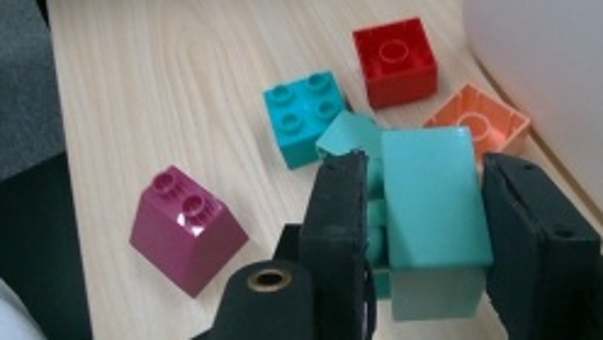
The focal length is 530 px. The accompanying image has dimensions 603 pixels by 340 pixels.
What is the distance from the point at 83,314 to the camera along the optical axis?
0.290 metres

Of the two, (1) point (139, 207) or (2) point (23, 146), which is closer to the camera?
(1) point (139, 207)

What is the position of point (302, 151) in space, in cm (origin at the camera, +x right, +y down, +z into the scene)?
(0.1, -0.8, 22.3)

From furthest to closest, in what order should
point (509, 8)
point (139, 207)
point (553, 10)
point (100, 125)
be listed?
point (100, 125) → point (139, 207) → point (509, 8) → point (553, 10)

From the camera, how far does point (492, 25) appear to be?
20.1 cm

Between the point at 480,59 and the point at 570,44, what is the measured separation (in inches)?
2.94

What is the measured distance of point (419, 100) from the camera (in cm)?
23.6

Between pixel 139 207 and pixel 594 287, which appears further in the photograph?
pixel 139 207

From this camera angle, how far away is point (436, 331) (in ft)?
0.600

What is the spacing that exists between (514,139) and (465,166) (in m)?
0.103

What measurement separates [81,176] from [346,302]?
208 mm

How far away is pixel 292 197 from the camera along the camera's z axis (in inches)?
8.85

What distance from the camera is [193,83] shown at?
0.892 ft

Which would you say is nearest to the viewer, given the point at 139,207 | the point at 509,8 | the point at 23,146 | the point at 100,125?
the point at 509,8

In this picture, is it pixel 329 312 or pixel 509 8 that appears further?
pixel 509 8

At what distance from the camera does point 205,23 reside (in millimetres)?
295

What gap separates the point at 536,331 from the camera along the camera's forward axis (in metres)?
0.073

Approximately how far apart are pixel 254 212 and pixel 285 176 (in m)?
0.021

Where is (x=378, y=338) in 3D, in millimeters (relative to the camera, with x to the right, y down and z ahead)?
(28, 60, 186)

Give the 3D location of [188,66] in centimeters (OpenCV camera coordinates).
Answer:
(-5.6, -5.3, 27.9)

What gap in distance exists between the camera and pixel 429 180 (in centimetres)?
10.0

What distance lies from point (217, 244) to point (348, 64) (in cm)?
11.0
